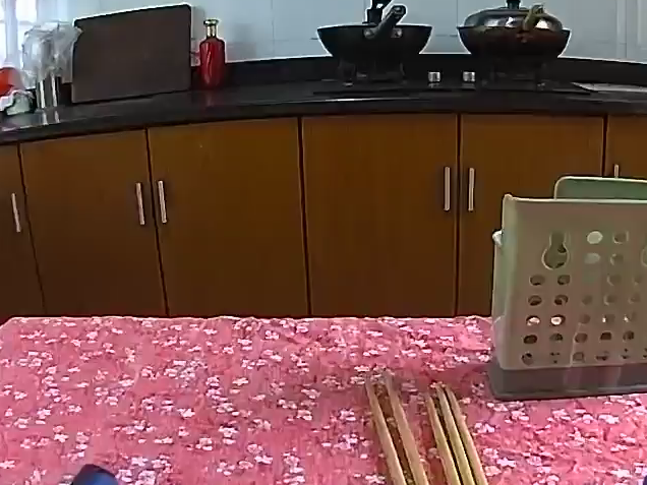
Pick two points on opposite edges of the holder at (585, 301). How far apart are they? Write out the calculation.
Physical size: about 16.0 cm
Edges: (590, 396), (598, 177)
Size in the image = sqrt((598 - 590)^2 + (396 - 177)^2) = 219 px
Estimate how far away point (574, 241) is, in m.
0.384
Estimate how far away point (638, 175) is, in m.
1.525
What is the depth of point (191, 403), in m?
0.428
